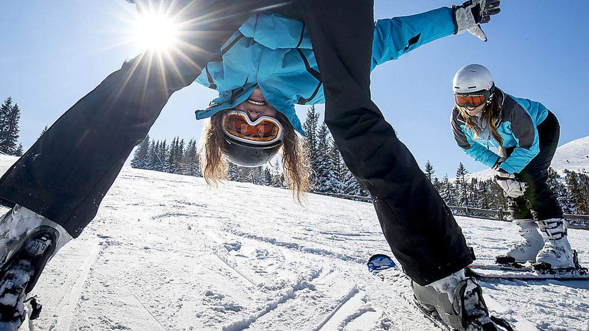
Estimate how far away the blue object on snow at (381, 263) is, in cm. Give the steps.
Edges: (367, 266), (392, 259)
True span ≈ 17.7 cm
Span in pixels = √((392 − 367)² + (266 − 259)²) = 26 px
Focal length ≈ 280 px
Depth = focal length × true span / span in pixels = 280 × 17.7 / 26 = 190.6 cm
